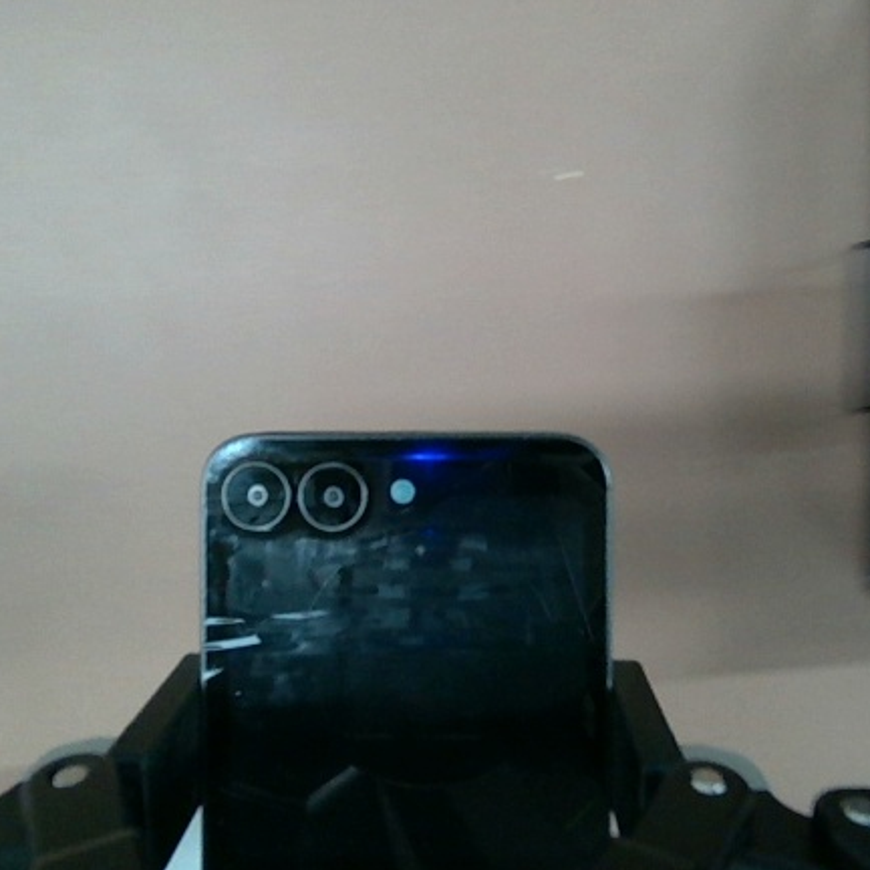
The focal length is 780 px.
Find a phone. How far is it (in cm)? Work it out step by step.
Location: (405, 635)
Edges: (204, 659), (609, 659)
Size in pixels = 609 - 204 = 405 px
True size ~ 7.2 cm
Distance from the camera = focal length * true size / size in pixels = 780 * 7.2 / 405 = 13.9 cm
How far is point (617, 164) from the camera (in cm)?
39.5
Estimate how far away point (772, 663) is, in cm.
44.2
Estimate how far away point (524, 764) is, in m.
0.137
